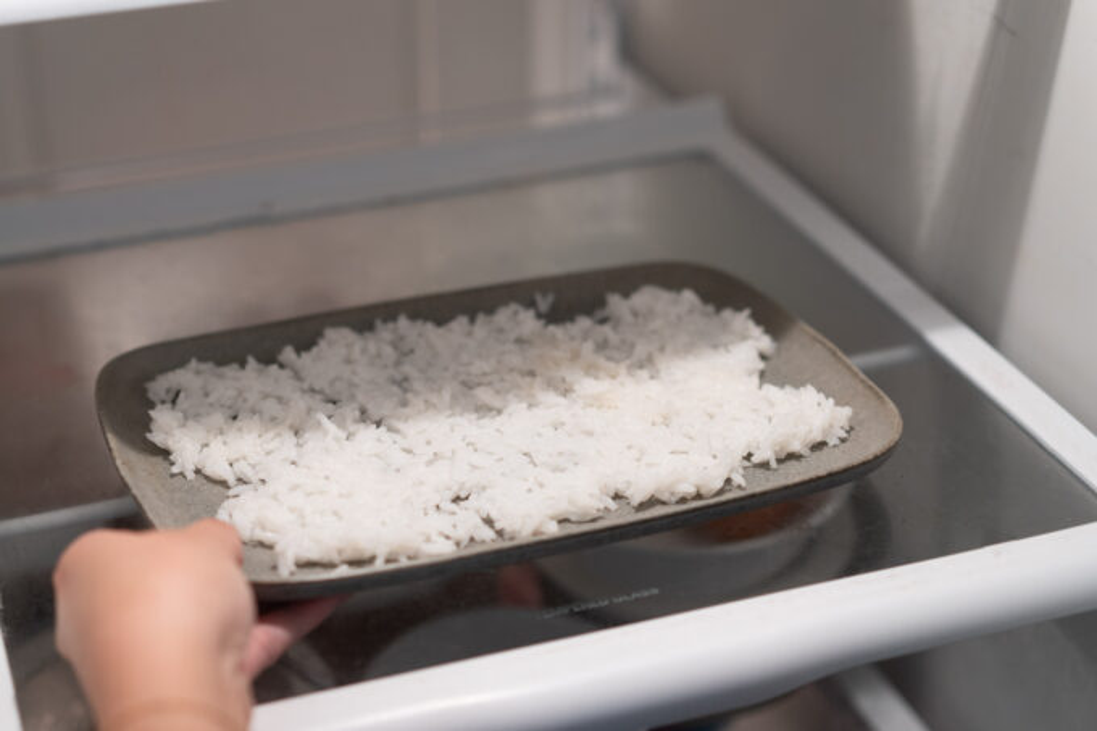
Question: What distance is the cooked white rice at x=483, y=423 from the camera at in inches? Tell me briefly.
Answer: Roughly 30.4 in from the viewpoint.

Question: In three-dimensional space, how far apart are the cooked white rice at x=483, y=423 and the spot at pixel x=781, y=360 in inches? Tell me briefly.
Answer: Straight line: 5.1 in.

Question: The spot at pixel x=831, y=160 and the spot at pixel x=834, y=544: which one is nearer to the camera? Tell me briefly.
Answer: Pretty sure it's the spot at pixel x=834, y=544.

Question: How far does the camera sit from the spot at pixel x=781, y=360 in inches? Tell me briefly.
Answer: Roughly 32.3 in from the viewpoint.

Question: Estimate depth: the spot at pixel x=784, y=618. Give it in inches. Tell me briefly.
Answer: 27.2 in or so.

